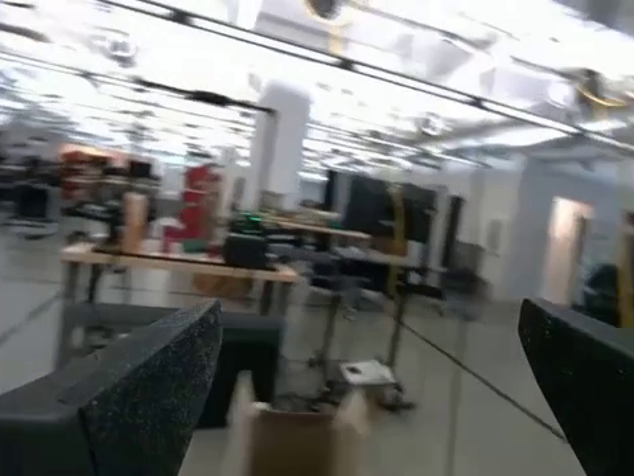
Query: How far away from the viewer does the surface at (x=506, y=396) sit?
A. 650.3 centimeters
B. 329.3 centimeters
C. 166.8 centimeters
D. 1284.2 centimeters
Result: B
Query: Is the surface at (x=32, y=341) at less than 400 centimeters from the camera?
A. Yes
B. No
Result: A
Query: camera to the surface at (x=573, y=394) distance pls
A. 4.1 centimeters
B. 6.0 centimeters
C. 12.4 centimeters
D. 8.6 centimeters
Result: D
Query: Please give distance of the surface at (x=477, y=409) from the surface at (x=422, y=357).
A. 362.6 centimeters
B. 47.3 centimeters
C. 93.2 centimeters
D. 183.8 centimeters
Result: C
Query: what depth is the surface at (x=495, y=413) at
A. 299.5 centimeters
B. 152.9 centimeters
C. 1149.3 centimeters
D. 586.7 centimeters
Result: A
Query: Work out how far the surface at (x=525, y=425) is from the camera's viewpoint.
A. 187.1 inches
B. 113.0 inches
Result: B
